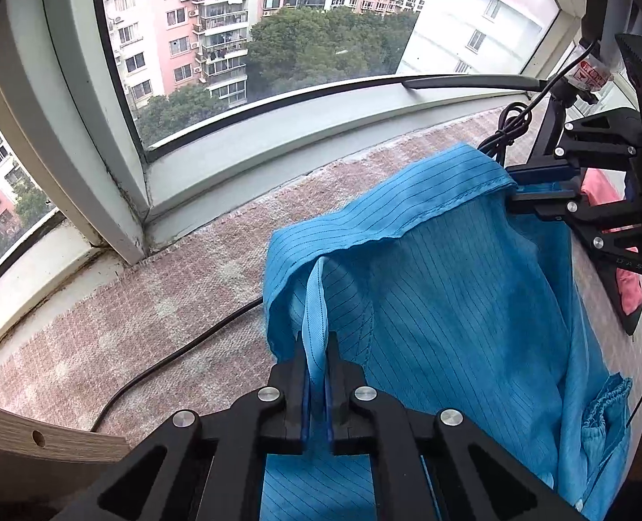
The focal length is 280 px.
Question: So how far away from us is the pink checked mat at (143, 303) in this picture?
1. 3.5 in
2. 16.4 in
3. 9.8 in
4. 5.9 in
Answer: 4

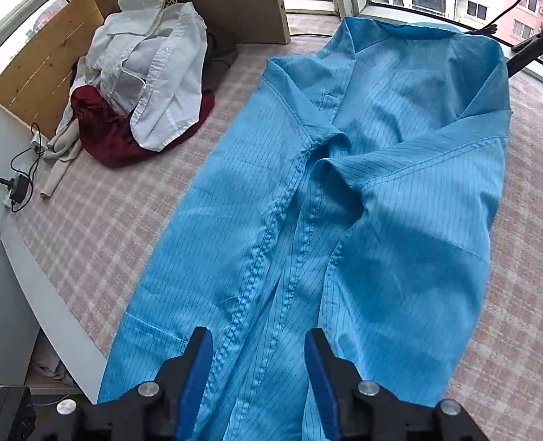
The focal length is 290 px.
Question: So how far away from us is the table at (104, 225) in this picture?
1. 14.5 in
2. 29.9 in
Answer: 1

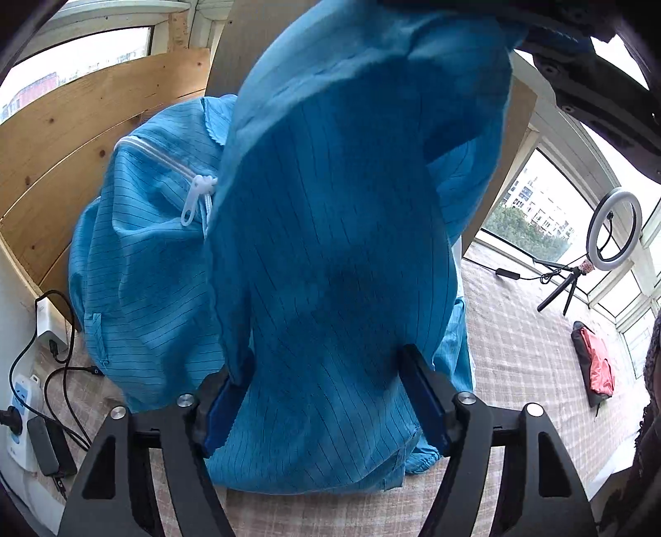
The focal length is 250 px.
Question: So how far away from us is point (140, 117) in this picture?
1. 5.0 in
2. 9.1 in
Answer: 2

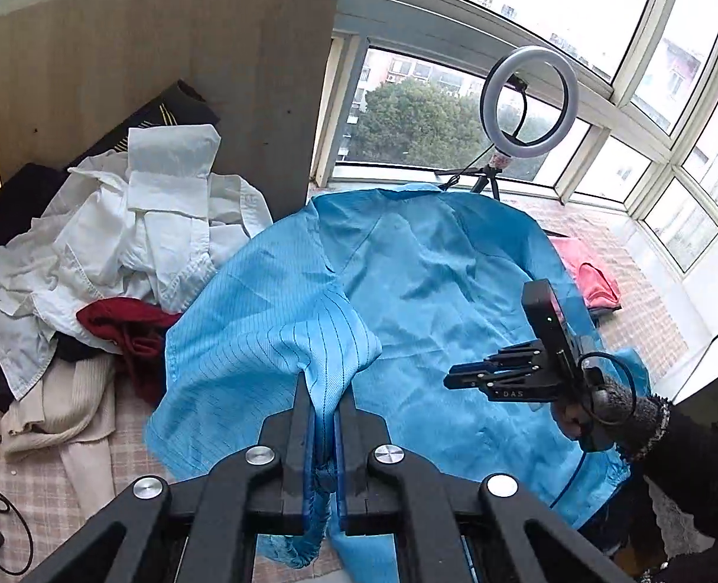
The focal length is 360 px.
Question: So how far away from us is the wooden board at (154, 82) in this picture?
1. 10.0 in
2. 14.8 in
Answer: 2

